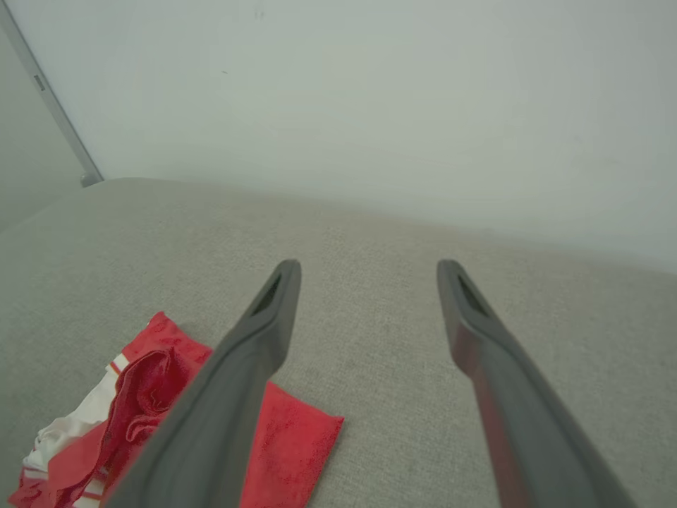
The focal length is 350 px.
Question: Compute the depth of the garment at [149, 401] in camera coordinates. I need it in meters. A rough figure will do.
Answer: 0.26 m

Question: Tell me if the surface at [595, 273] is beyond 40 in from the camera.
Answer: No

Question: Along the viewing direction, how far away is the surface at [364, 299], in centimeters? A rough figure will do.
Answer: 37 cm

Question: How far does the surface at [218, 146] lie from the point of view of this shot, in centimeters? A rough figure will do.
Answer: 77 cm

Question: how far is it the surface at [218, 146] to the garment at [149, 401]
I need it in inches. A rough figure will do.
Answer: 25 in

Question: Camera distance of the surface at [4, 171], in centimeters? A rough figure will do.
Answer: 88 cm

